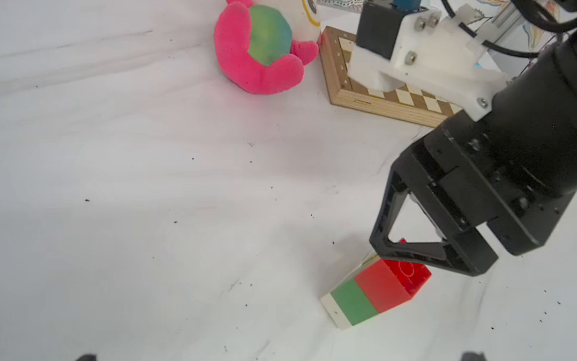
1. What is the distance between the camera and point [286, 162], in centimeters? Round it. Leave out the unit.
40
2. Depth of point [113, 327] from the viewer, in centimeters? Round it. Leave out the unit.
26
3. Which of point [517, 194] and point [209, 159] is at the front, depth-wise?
point [517, 194]
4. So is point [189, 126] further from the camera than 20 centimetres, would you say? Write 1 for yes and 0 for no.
1
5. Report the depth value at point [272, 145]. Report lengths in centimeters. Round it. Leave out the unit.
40
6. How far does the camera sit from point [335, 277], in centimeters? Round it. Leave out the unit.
35
